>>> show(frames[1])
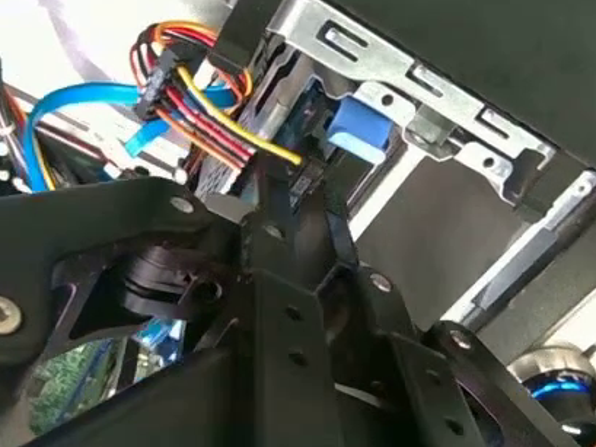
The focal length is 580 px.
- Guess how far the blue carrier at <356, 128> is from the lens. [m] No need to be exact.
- 0.16m
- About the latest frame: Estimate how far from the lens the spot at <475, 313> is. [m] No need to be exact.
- 0.18m
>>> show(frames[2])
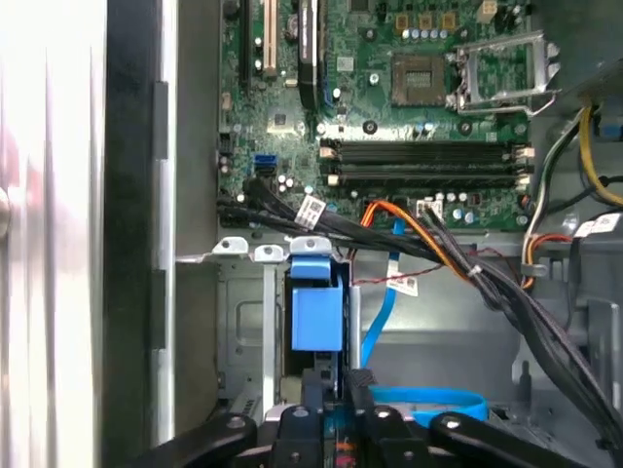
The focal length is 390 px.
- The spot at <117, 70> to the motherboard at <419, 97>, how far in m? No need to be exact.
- 0.23m
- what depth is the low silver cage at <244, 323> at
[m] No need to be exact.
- 0.32m
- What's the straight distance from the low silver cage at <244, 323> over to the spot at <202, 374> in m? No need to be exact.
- 0.06m
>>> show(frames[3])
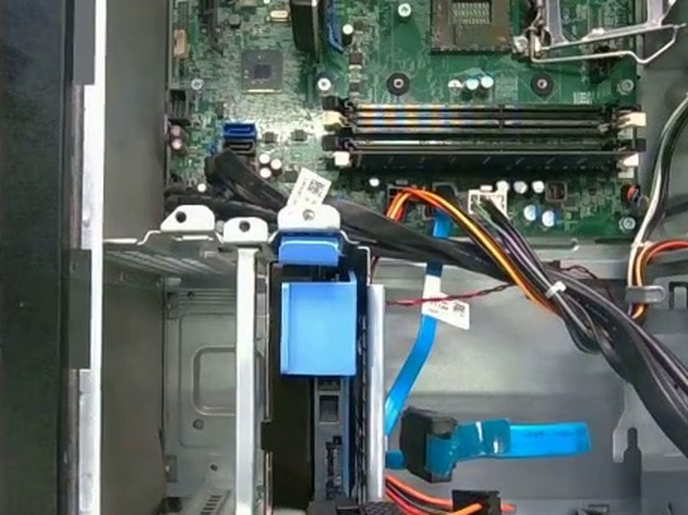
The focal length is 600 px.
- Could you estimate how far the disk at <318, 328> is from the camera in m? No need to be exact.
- 0.16m
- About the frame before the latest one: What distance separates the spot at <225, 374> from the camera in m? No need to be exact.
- 0.32m
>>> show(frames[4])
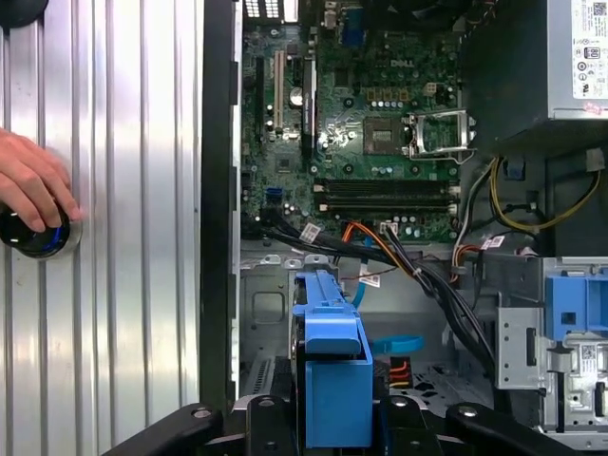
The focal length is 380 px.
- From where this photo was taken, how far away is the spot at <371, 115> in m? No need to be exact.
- 0.42m
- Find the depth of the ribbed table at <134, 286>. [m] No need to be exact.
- 0.43m
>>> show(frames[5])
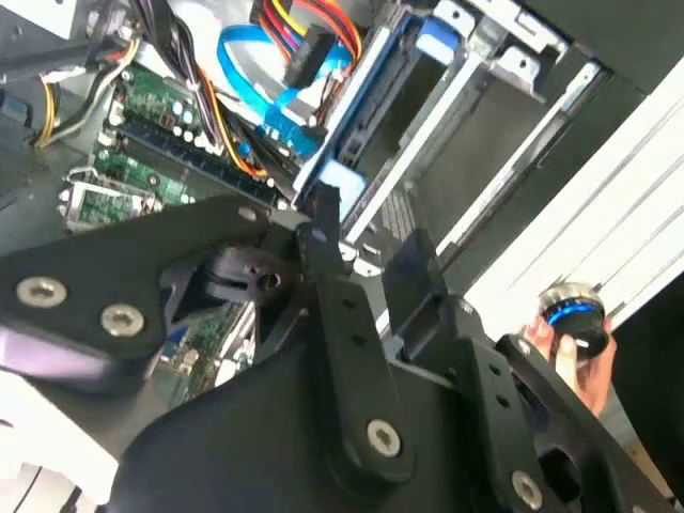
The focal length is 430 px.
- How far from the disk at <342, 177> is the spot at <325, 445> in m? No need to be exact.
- 0.16m
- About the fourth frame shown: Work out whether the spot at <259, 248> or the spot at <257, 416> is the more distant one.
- The spot at <259, 248>
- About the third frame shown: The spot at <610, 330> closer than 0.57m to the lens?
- Yes
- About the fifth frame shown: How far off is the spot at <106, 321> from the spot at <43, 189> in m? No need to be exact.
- 0.32m
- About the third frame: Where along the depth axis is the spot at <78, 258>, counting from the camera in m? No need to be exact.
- 0.15m
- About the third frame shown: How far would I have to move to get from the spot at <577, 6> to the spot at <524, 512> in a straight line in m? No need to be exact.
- 0.27m
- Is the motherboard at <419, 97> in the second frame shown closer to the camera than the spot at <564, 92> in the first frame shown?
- No
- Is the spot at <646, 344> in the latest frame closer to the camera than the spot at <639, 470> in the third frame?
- No
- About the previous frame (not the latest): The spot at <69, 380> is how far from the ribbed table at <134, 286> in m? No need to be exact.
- 0.13m
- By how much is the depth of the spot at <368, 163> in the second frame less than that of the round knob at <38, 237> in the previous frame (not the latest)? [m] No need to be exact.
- 0.09m
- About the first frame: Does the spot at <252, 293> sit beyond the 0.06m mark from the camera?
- Yes
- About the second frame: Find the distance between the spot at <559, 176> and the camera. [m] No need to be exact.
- 0.31m
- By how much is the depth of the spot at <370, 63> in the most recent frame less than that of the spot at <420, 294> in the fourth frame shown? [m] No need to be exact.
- 0.25m
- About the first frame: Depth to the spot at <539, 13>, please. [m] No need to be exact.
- 0.13m
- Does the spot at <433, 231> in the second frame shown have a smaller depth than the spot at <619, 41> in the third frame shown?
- Yes
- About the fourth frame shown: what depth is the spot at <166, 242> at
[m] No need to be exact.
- 0.43m
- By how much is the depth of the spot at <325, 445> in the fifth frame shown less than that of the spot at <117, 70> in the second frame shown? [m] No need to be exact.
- 0.09m
